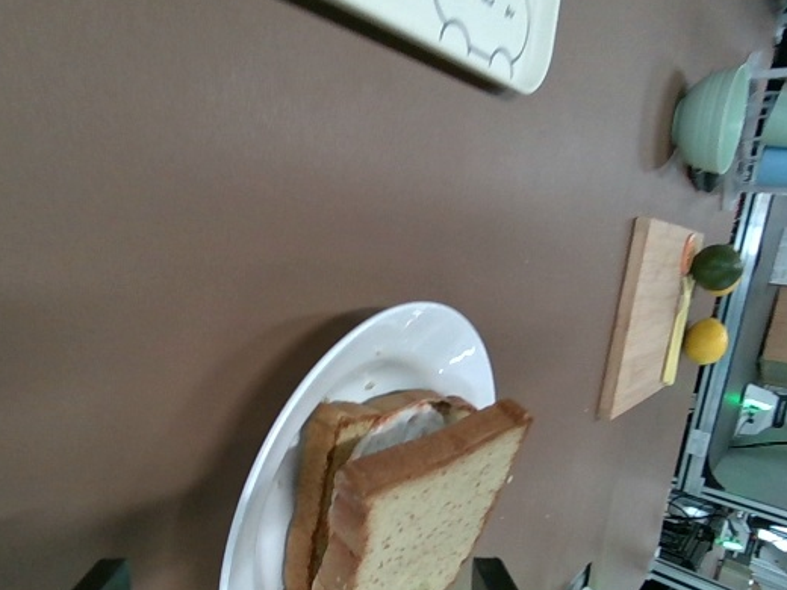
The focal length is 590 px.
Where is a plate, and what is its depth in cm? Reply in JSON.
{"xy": [416, 344], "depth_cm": 30.5}
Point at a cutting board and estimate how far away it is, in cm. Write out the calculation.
Position in the image: (653, 276)
Opposite edges: (633, 405), (669, 224)
Size in pixels = √((669 - 633)² + (405 - 224)²) = 185 px
Actual size ≈ 23.2 cm
Distance = focal length × actual size / size in pixels = 590 × 23.2 / 185 = 74.0 cm
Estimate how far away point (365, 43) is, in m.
0.263
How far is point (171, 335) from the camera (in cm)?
21.7
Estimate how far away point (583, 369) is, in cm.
61.5
